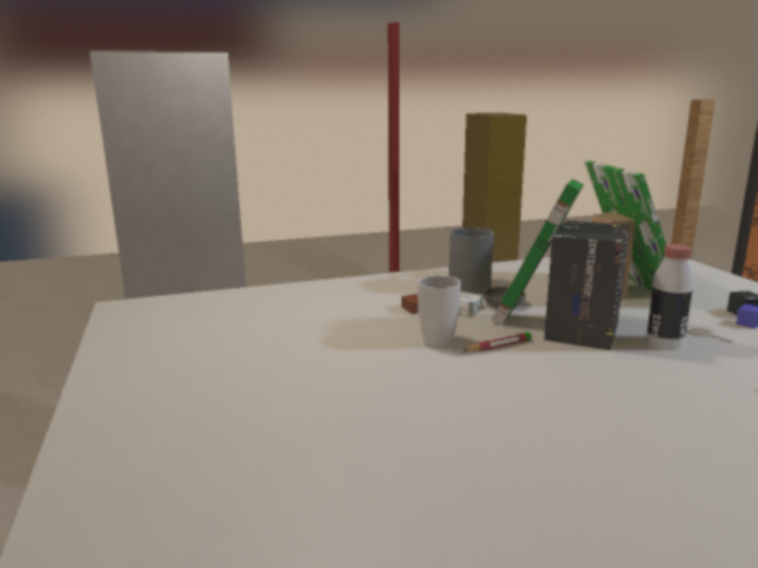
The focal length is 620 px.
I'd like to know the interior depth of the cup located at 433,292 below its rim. 3.0 in.
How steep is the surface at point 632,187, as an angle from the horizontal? 65°.
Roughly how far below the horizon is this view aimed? 18°.
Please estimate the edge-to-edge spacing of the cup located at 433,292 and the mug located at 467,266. 6.5 in.
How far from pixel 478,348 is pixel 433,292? 3.7 in.
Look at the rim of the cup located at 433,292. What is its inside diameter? 2.1 in.
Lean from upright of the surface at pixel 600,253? 0°.
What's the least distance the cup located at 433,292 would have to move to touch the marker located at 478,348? 1.2 in.
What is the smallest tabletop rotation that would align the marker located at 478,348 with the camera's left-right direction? 26°.
